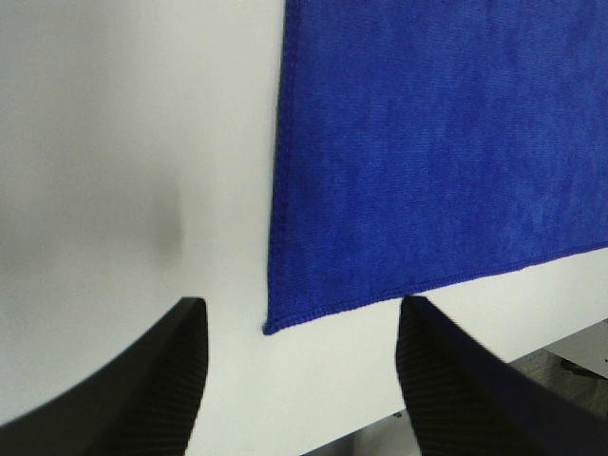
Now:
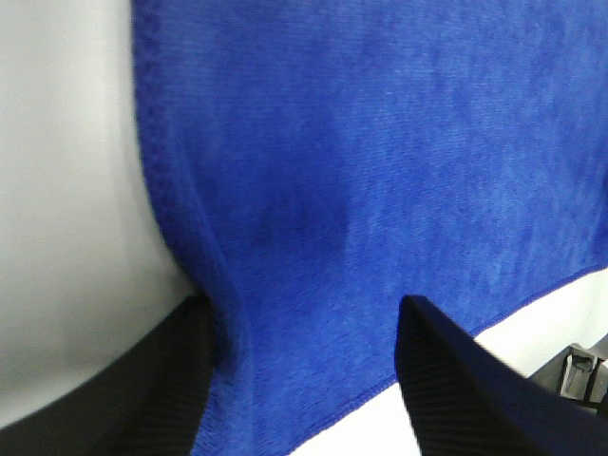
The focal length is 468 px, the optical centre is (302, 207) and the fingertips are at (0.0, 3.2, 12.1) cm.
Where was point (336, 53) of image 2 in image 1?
out of view
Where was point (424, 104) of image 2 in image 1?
[480, 42]
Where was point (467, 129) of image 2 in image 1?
[515, 73]
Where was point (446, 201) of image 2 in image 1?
[498, 132]
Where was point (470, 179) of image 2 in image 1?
[517, 117]
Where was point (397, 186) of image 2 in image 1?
[459, 107]
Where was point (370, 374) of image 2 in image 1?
[431, 268]
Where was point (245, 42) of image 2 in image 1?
out of view
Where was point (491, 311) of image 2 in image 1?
[535, 249]
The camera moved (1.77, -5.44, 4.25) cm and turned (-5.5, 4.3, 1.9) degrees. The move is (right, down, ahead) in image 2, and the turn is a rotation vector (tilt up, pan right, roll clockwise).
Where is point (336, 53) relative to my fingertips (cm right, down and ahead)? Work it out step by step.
Match in image 1: out of view, so can't triangulate
Depth by eye ≈ 11.8 cm
Right of the camera = (x − centre x) × depth ÷ focal length = (336 − 302) × 11.8 ÷ 468 = 0.9 cm
Down from the camera = (y − centre y) × depth ÷ focal length = (53 − 207) × 11.8 ÷ 468 = -3.9 cm
From the fingertips = (right, down, depth) − fingertips = (0.9, -3.9, 11.8) − (0.0, 3.2, 12.1) = (0.9, -7.1, -0.3) cm
If I closed now, would that point be between the fingertips? no
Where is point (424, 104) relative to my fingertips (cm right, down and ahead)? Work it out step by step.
Match in image 1: (480, 42)
Lens distortion: small
With the camera's turn undone = (480, 42) rotated by (5.5, -4.3, -1.9) degrees = (441, -11)
Shift in y = -11 − 104 = -115 px
Pixels from centre = -11 − 207 = -218 px
Depth = (focal length × move down − pixels from centre × move ahead) ÷ shift = (468 × (-5.44) − (-218) × 4.25) ÷ (-115) = (-2545.92 − (-926.5)) ÷ (-115) = -1619.42 ÷ (-115) = 14.1 cm
Right of the camera = (x − centre x) × depth ÷ focal length = (424 − 302) × 14.1 ÷ 468 = 3.7 cm
Down from the camera = (y − centre y) × depth ÷ focal length = (104 − 207) × 14.1 ÷ 468 = -3.1 cm
From the fingertips = (right, down, depth) − fingertips = (3.7, -3.1, 14.1) − (0.0, 3.2, 12.1) = (3.7, -6.3, 2.0) cm
If I closed now, would that point be between the fingertips? no
